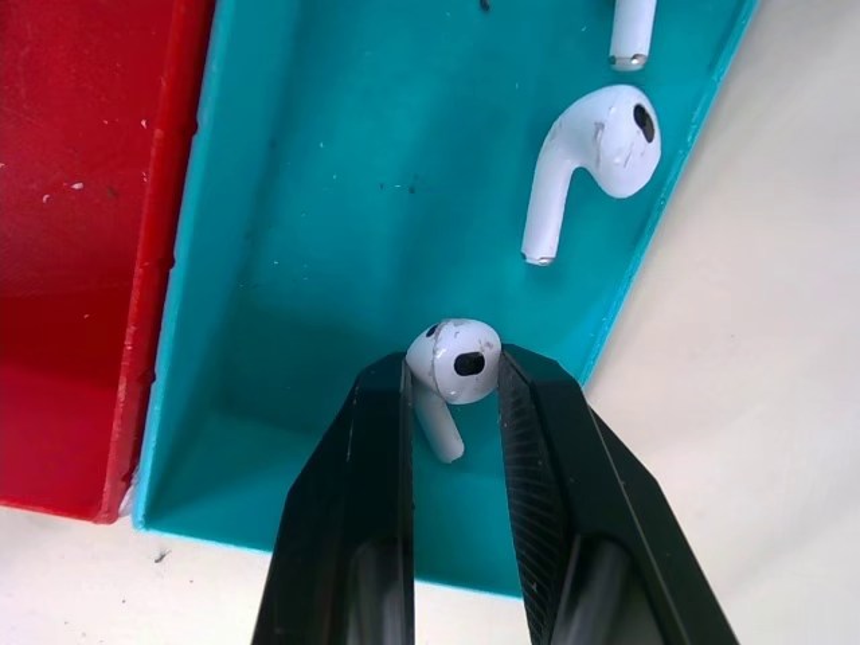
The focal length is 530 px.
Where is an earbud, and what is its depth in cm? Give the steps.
Location: (452, 362)
Edge pixels: (407, 364), (478, 400)
Size in pixels = sqrt((478 - 407)^2 + (400 - 364)^2) = 80 px
Physical size: about 1.5 cm
Depth = focal length * physical size / size in pixels = 530 * 1.5 / 80 = 9.9 cm
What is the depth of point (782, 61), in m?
0.10
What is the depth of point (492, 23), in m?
0.10
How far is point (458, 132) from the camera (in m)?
0.10
